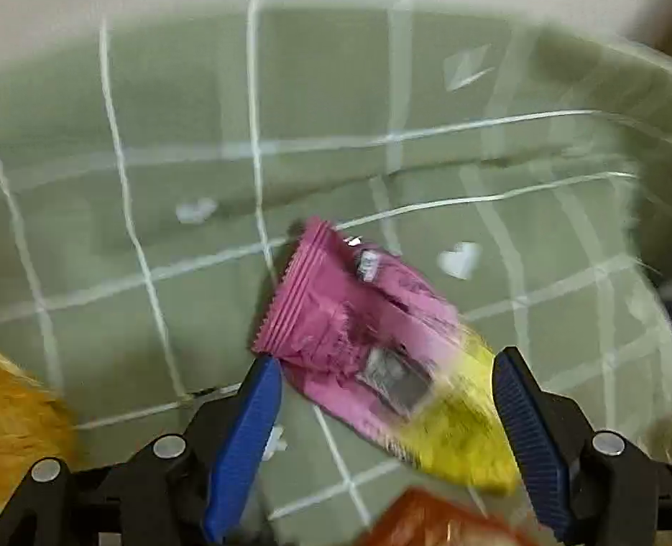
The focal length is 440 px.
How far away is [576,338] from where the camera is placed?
18.5 cm

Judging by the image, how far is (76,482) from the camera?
0.070m

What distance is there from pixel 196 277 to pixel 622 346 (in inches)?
8.06

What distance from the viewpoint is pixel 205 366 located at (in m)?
0.165

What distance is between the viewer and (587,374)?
189 millimetres

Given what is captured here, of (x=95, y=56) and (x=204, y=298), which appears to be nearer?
(x=95, y=56)

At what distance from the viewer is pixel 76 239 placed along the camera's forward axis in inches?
5.50

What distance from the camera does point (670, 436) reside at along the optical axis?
7.96 inches

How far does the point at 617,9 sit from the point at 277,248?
213 mm

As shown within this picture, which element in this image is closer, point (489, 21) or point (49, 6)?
point (49, 6)

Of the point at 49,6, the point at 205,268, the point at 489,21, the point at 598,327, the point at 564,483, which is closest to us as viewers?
the point at 564,483

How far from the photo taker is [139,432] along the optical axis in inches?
5.80

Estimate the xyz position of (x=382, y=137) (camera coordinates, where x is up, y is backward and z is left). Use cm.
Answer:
(4.6, -14.3, -1.5)

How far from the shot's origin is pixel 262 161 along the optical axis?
0.140 metres

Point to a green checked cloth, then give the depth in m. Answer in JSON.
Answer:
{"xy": [159, 141], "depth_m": 0.128}

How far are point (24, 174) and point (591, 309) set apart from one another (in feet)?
0.792

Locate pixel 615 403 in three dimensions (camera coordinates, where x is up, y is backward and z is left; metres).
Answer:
(-0.072, -0.195, -0.148)

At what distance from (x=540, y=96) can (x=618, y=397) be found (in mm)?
162

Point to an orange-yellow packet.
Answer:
(8,421)
